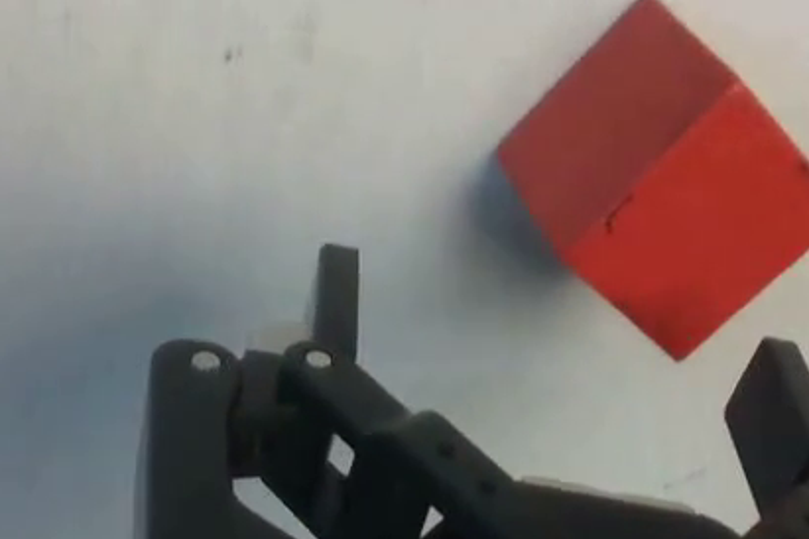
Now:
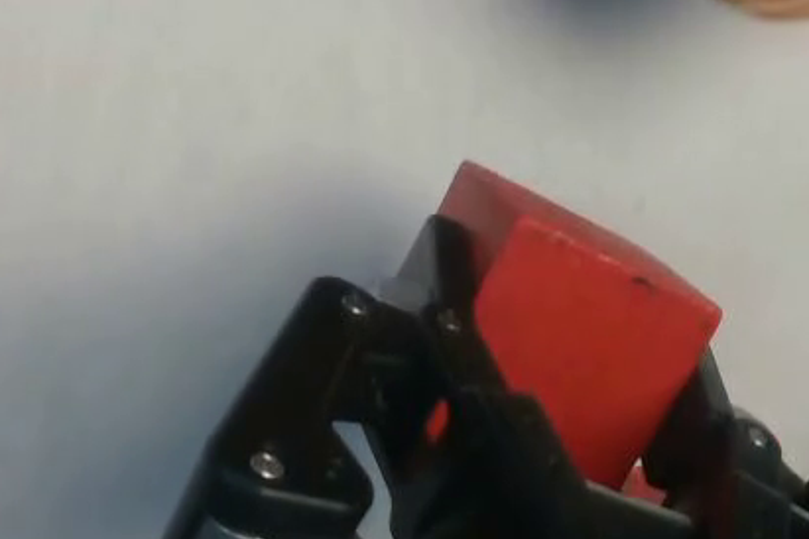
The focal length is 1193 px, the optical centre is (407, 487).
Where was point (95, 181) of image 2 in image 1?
out of view
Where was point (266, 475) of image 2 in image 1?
moved
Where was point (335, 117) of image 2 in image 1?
out of view
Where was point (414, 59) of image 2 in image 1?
out of view
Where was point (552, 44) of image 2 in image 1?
out of view
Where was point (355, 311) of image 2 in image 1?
moved
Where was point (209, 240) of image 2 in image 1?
out of view
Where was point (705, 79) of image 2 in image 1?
out of view
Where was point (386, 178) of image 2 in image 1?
out of view
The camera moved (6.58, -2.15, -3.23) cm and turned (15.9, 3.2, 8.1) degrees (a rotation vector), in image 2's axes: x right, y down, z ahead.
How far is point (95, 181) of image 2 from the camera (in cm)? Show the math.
Match in image 1: out of view, so can't triangulate
Depth ≈ 28.7 cm
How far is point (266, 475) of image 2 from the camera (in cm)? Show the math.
Match in image 1: it moved, so can't triangulate
Depth ≈ 15.2 cm
